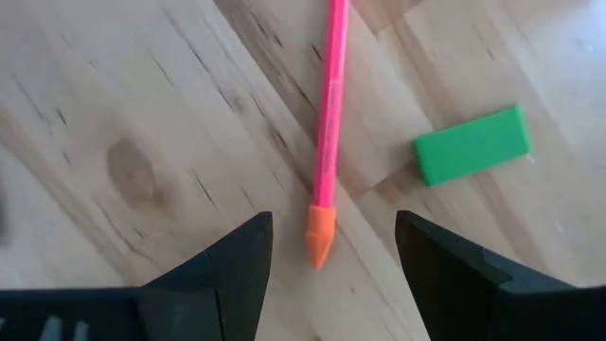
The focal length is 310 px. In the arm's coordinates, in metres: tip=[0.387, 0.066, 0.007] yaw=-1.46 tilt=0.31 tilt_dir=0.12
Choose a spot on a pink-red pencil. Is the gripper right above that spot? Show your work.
Pink-red pencil: pixel (328, 142)
Spot straight below the gripper: (336, 215)
Error right in the picture ≈ -0.003 m
Error up in the picture ≈ 0.028 m
Picture right, in the arm's axes = (cos(yaw), sin(yaw)) = (cos(-1.46), sin(-1.46)) = (0.111, -0.994)
Picture up, in the arm's axes = (-sin(yaw), cos(yaw)) = (0.994, 0.111)
Move = error right · picture right + error up · picture up = -0.003 · (0.111, -0.994) + 0.028 · (0.994, 0.111) = (0.027, 0.006) m
Goal = tip + move = (0.387, 0.066) + (0.027, 0.006) = (0.414, 0.072) m
Distance to move = √(0.027² + 0.006²) = 0.028 m
Lined up (within 0.02 m)? 0.028 ≥ 0.02, so no
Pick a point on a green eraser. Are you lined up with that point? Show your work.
Green eraser: pixel (472, 145)
Spot straight below the gripper: (336, 215)
Error right in the picture ≈ 0.053 m
Error up in the picture ≈ 0.027 m
Picture right, in the arm's axes = (cos(yaw), sin(yaw)) = (cos(-1.46), sin(-1.46)) = (0.111, -0.994)
Picture up, in the arm's axes = (-sin(yaw), cos(yaw)) = (0.994, 0.111)
Move = error right · picture right + error up · picture up = 0.053 · (0.111, -0.994) + 0.027 · (0.994, 0.111) = (0.033, -0.050) m
Goal = tip + move = (0.387, 0.066) + (0.033, -0.050) = (0.420, 0.016) m
Distance to move = √(0.033² + (-0.050)²) = 0.060 m
Lined up (within 0.02 m)? 0.060 ≥ 0.02, so no
